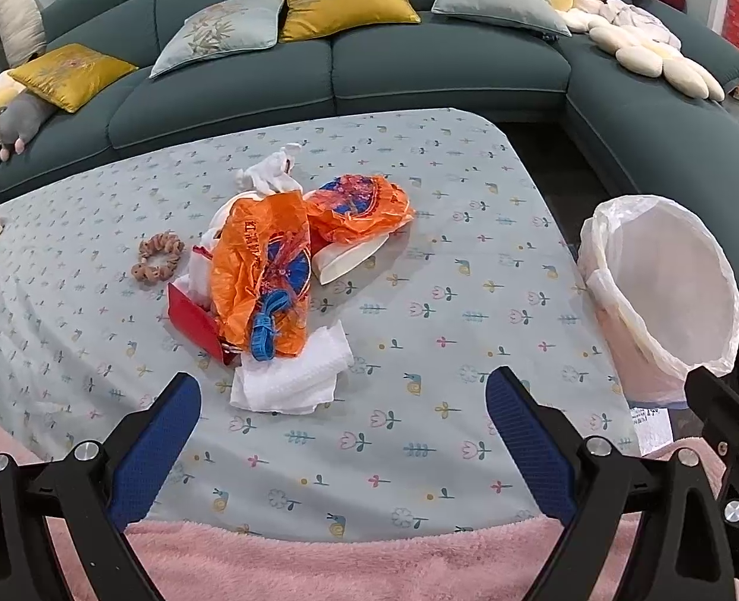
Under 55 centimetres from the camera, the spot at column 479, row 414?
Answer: Yes
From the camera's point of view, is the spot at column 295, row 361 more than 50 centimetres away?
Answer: No
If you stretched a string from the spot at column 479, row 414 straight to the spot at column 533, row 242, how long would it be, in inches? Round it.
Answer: 8 inches
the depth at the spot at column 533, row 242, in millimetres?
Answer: 376 millimetres
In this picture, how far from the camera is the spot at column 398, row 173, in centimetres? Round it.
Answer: 45 centimetres
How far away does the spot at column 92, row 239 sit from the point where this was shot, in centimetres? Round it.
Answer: 43 centimetres
